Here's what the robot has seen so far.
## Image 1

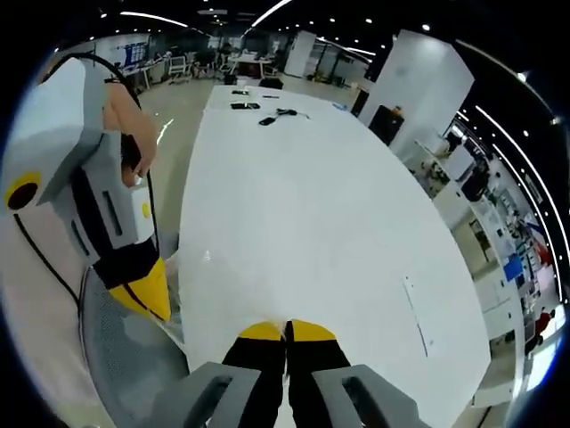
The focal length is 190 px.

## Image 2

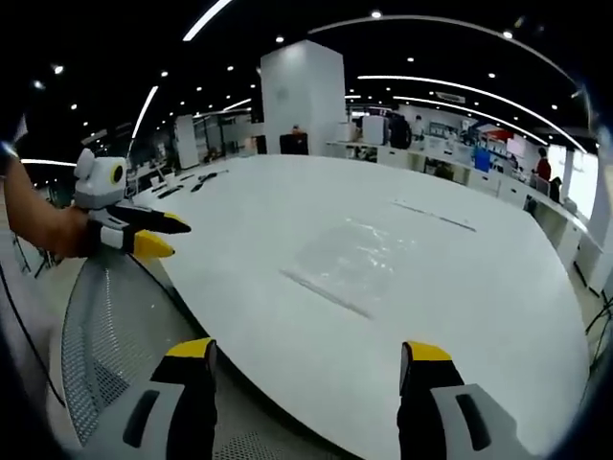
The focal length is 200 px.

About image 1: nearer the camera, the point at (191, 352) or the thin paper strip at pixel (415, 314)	the point at (191, 352)
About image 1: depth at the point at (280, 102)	1039 millimeters
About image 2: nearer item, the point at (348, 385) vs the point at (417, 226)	the point at (348, 385)
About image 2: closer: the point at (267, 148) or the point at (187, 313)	the point at (187, 313)
